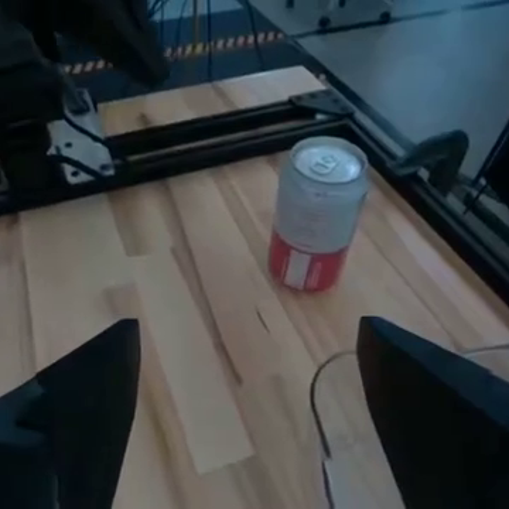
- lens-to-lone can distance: 32.7 centimetres
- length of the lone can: 12.7 centimetres
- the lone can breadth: 6.0 centimetres
